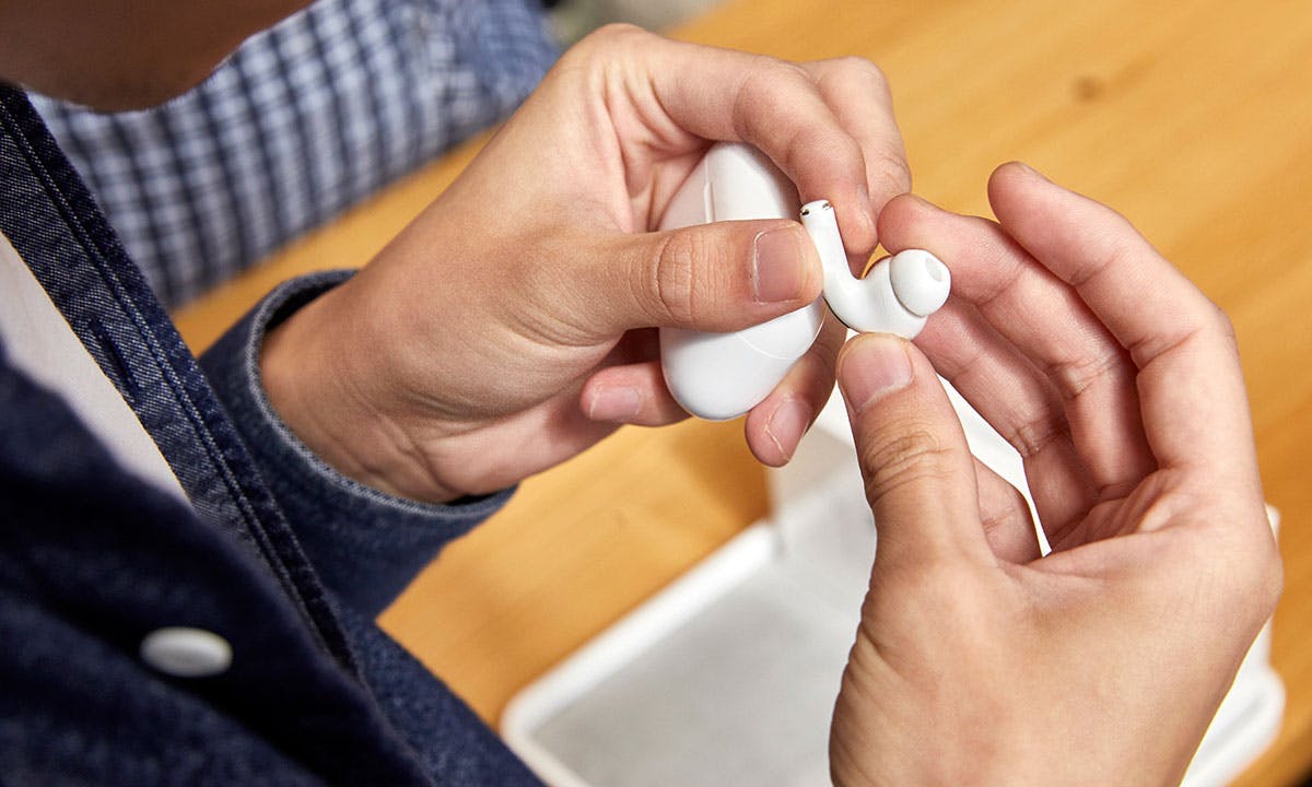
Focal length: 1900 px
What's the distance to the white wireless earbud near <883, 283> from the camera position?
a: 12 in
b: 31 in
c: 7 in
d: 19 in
a
